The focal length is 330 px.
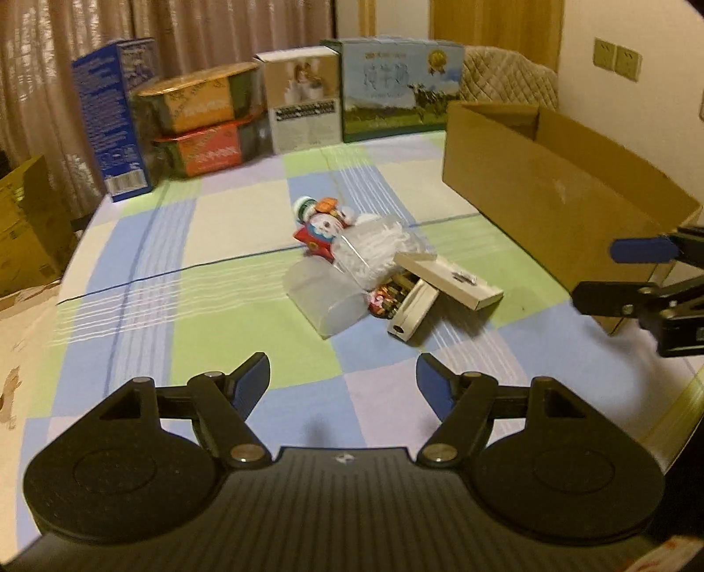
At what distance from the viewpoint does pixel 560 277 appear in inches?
11.83

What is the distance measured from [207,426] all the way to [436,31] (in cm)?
84.7

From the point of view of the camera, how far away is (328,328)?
0.901ft

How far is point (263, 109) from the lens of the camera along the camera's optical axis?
496 millimetres

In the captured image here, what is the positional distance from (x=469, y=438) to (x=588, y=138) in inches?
20.52

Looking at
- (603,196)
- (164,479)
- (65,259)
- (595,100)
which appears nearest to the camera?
(164,479)

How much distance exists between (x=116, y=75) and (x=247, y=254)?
36.3 centimetres

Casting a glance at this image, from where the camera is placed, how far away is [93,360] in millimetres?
250

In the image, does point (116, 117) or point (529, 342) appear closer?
point (529, 342)

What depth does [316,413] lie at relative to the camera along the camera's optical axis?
0.223 m

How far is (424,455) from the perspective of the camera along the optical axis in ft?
0.197

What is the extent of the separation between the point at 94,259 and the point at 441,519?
1.603 ft

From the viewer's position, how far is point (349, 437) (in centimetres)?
20.8

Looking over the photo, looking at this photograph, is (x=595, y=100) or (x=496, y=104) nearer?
(x=496, y=104)

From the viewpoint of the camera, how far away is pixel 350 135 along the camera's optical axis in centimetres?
56.6

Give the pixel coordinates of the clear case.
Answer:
(328,299)

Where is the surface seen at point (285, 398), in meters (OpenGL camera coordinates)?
(-0.044, -0.089, -0.232)

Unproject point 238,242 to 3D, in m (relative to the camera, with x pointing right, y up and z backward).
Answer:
(-0.125, 0.043, -0.372)
